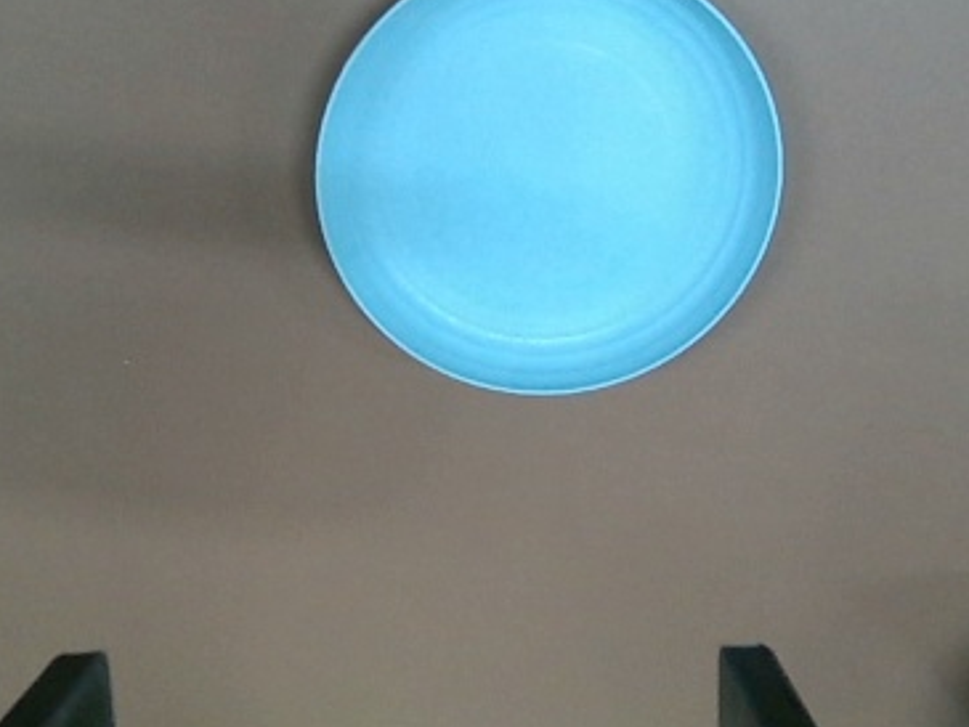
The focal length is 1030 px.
* **the blue plate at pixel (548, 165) depth along approach from the jaw tips (inches):** 11.9
* **alignment offset from the tool axis to the blue plate (inches; count left and down as positive):** [-1.6, -3.1]
